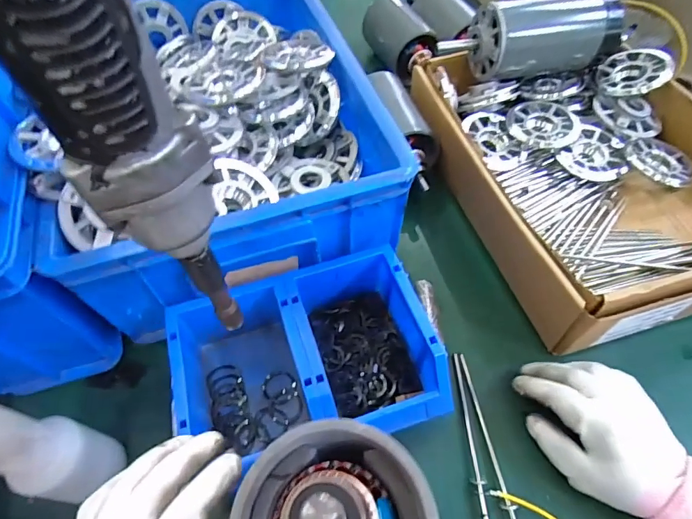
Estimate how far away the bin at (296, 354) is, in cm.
36.9
